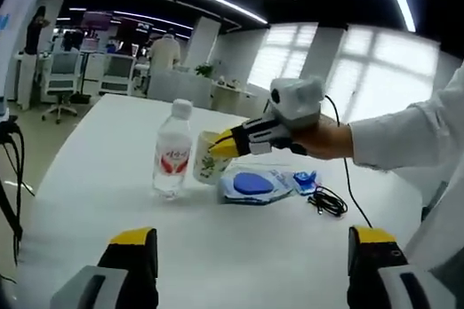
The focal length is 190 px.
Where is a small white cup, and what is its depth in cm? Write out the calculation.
Position in the image: (209, 167)
Edge pixels: (196, 155), (231, 161)
Size in pixels = sqrt((231 - 196)**2 + (161 - 155)**2) = 36 px
Actual size ~ 6.2 cm
Distance from the camera = focal length * actual size / size in pixels = 190 * 6.2 / 36 = 32.7 cm
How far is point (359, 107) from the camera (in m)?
2.428
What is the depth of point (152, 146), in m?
0.461
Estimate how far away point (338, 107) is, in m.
2.730
